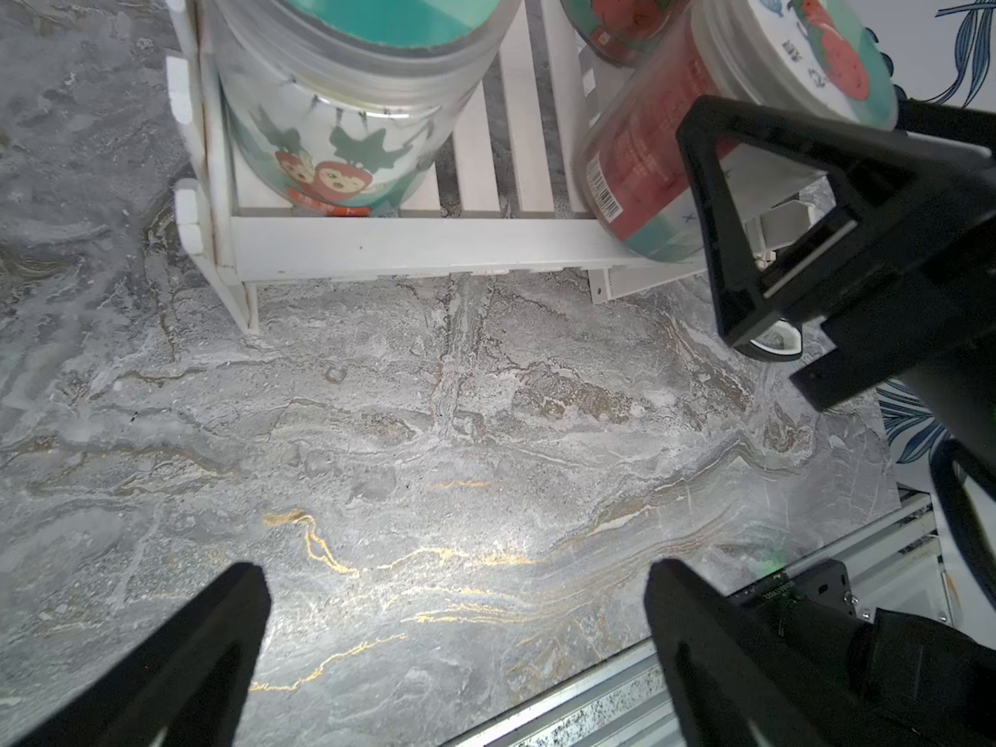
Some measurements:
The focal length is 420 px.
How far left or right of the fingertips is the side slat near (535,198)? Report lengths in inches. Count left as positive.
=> -1.5
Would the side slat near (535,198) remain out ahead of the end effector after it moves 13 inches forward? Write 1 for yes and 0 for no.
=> 0
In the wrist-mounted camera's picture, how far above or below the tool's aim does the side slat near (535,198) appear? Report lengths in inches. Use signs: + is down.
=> -2.3
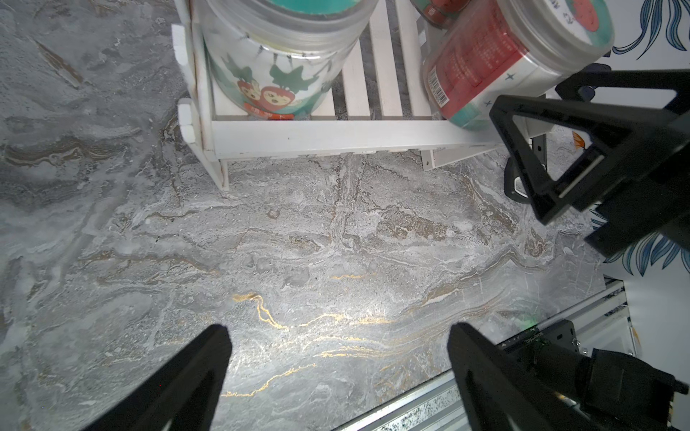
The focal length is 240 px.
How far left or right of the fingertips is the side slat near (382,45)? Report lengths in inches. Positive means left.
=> -1.4
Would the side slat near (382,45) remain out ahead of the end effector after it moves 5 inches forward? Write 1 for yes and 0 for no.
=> 1
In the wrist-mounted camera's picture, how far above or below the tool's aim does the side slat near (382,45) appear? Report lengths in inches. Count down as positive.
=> -4.2
